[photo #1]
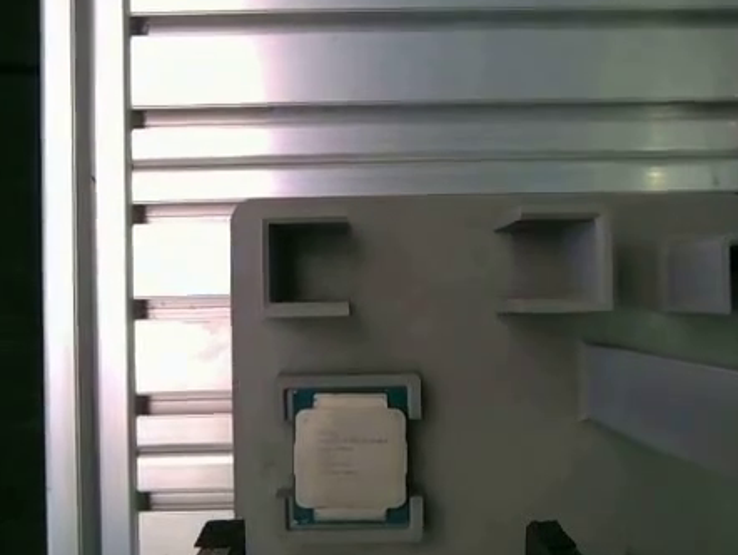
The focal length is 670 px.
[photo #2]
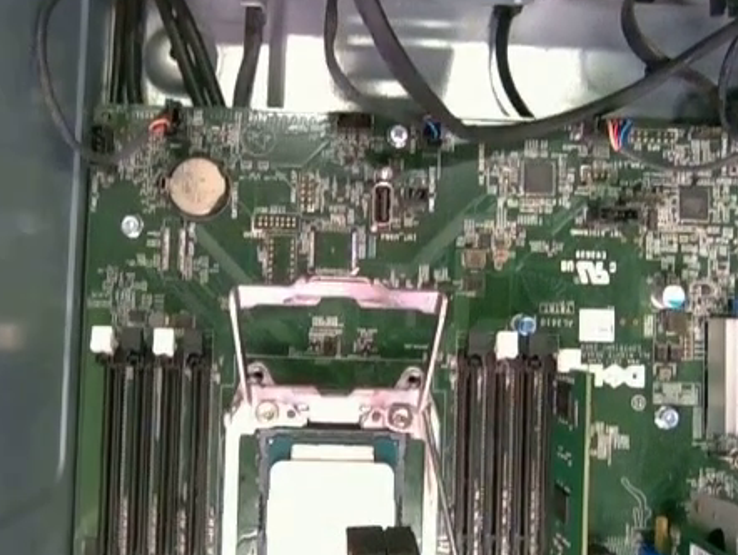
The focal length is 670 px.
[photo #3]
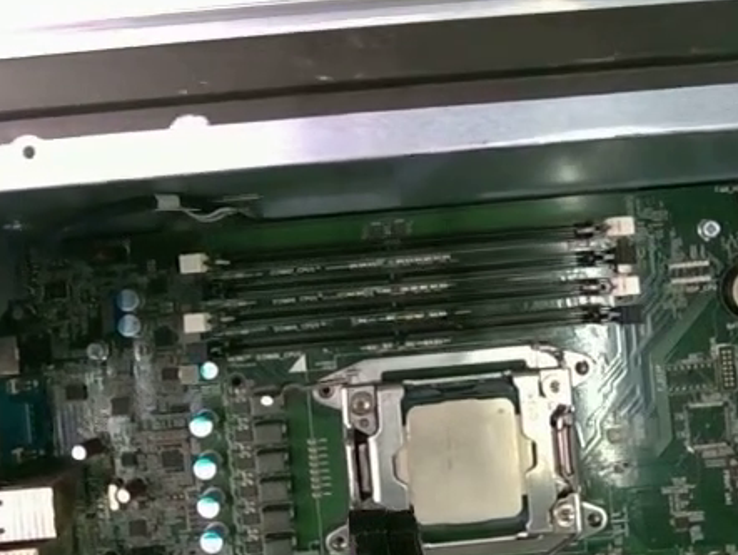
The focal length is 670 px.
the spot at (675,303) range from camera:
24.8cm
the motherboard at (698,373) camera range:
24.8cm
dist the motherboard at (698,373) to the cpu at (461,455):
9.4cm
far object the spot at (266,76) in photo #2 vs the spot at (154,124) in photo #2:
the spot at (266,76) in photo #2
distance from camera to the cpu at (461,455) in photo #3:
23.5cm
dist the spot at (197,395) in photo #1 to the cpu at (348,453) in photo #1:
6.9cm
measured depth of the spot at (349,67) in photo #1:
28.0cm
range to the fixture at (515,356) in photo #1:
27.4cm
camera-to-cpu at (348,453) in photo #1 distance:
25.4cm
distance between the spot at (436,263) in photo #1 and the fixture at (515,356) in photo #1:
5.0cm
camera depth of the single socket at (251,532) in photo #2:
23.0cm
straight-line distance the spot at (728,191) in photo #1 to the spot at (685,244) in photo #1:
4.7cm
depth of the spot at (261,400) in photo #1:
26.8cm
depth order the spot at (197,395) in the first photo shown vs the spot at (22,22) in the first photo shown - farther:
the spot at (22,22) in the first photo shown
